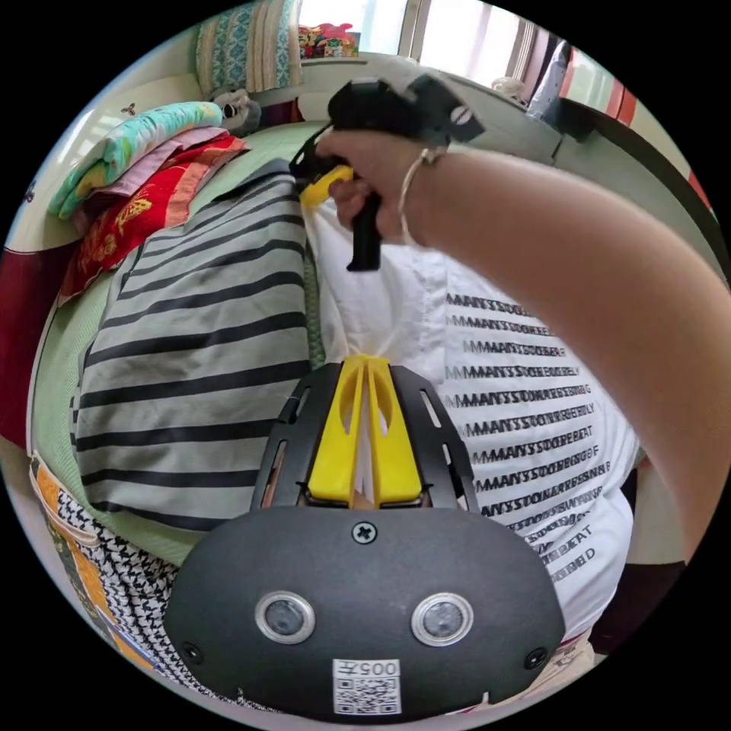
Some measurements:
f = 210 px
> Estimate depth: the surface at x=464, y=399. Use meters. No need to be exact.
0.22 meters
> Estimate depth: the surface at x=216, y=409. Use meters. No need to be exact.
0.16 meters
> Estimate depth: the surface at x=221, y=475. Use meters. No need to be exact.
0.15 meters
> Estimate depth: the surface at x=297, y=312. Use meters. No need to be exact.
0.18 meters
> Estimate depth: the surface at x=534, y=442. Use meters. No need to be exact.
0.20 meters
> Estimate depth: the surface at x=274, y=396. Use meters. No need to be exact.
0.17 meters
